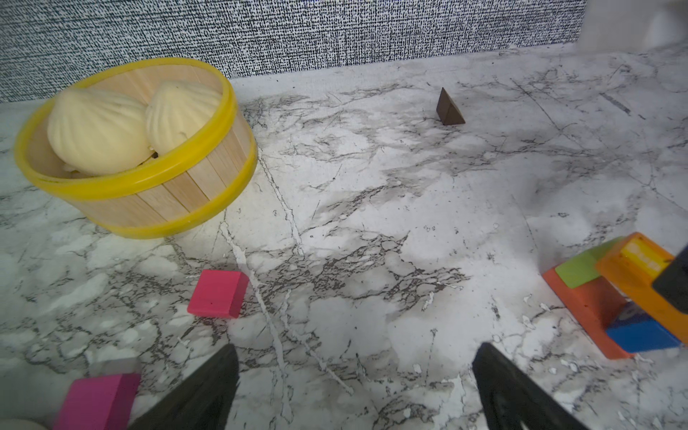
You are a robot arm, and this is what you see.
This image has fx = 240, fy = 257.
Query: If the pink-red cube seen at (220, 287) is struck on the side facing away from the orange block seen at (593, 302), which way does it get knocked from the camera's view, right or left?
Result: right
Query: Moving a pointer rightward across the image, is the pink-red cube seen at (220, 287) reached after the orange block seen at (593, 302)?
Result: no
